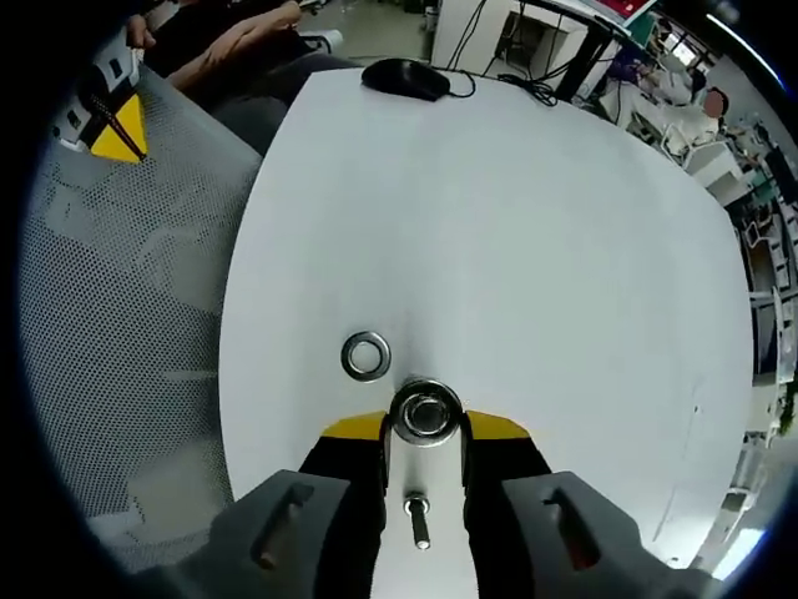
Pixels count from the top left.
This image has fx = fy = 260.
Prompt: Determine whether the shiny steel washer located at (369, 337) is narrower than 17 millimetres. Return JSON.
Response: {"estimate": false}

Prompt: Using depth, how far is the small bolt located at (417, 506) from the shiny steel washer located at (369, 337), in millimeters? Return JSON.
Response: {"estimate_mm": 134}

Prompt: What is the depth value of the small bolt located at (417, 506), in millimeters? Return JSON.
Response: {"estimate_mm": 152}

